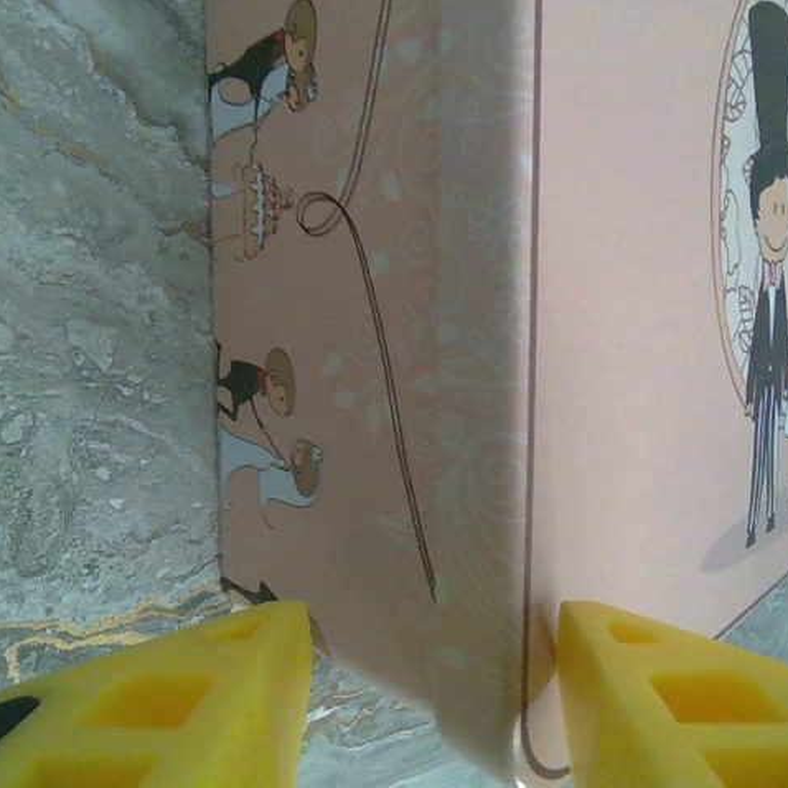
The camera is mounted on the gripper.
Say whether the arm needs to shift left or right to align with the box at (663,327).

right

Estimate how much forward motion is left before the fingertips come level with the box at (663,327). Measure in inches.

1.7

